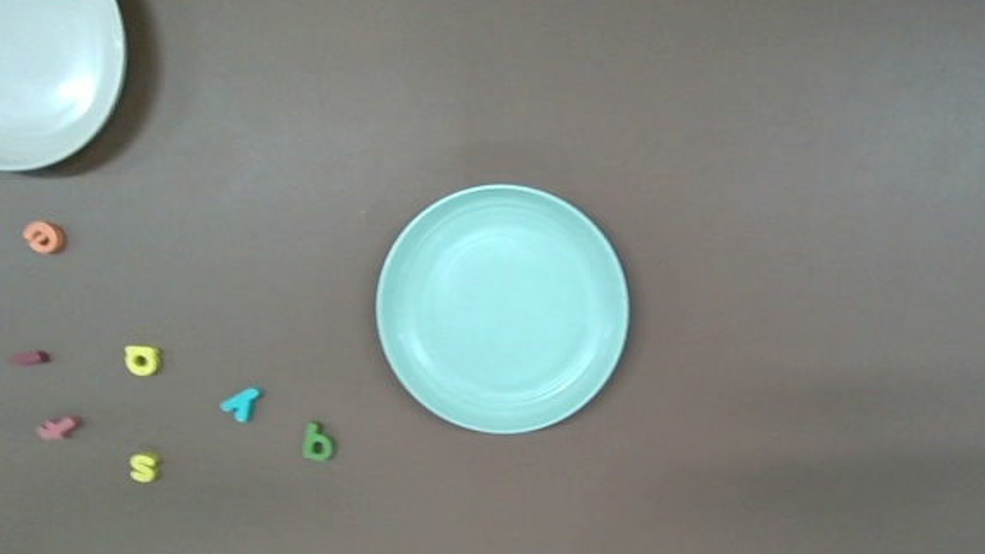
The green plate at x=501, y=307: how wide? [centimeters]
20.0
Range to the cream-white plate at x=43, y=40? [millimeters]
522
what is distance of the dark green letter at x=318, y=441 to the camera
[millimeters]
572
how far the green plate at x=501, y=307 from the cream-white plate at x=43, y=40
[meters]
0.419
